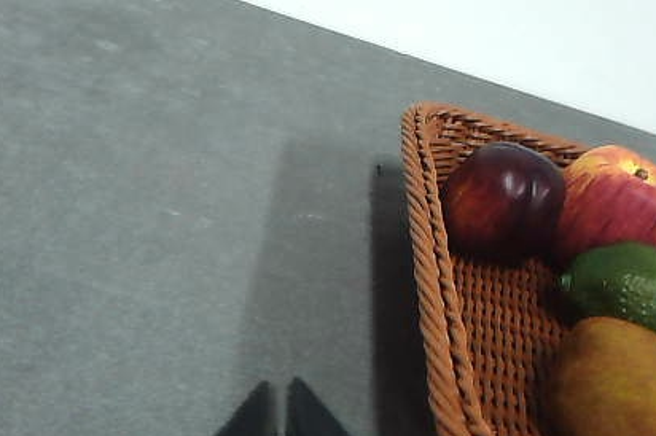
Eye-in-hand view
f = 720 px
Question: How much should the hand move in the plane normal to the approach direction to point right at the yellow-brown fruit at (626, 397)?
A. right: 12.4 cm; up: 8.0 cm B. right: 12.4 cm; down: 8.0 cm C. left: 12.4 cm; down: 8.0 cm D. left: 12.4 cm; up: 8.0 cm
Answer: B

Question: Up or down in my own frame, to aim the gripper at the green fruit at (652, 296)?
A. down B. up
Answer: A

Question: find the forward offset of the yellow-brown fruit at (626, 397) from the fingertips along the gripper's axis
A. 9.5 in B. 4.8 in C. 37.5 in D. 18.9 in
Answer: B

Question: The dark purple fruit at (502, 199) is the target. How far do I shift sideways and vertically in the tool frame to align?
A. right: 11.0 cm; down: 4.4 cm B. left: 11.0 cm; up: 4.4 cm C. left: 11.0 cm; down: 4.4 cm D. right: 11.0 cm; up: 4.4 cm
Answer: A

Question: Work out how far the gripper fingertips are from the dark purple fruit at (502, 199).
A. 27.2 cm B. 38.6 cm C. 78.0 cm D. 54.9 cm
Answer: A

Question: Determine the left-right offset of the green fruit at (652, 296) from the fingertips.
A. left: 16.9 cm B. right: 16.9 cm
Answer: B

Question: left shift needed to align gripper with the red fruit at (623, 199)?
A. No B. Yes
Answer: A

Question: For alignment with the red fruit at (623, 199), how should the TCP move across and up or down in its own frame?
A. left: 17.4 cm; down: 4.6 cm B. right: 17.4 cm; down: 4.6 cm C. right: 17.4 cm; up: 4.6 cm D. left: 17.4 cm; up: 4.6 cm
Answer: B

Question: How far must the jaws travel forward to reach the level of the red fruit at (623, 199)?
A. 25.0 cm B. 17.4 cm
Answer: A

